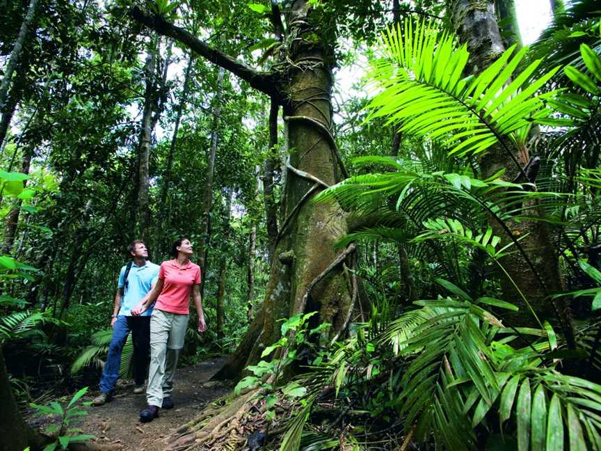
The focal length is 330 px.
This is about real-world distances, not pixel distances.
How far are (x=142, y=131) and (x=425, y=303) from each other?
6.17 m

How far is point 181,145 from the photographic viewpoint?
8.22 m

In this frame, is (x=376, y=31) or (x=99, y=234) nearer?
(x=376, y=31)

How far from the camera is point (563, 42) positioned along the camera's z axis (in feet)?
5.84

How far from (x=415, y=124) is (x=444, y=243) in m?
0.72

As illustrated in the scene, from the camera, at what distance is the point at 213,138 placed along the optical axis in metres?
7.87

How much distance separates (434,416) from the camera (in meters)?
1.01

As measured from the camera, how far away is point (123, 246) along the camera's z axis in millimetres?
6227

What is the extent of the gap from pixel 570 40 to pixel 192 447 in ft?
10.6

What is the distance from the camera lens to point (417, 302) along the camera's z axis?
1347 millimetres

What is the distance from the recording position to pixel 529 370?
0.99 metres

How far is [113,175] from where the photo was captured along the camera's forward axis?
20.6ft

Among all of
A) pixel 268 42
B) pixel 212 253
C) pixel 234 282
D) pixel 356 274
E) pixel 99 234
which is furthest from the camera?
pixel 234 282

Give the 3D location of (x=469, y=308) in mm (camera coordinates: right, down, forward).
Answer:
(587, 289, 1150)

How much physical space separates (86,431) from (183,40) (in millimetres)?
4157

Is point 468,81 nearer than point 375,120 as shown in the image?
Yes

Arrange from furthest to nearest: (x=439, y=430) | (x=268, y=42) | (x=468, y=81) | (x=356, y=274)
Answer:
(x=268, y=42) > (x=356, y=274) > (x=468, y=81) > (x=439, y=430)

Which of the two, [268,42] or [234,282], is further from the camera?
[234,282]

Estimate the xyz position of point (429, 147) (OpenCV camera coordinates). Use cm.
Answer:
(95, -58, 244)

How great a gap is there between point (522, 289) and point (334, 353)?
103 cm

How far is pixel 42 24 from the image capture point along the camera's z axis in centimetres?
439

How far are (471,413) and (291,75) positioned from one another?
397cm

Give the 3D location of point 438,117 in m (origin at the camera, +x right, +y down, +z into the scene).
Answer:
(0.55, -0.43, 1.32)
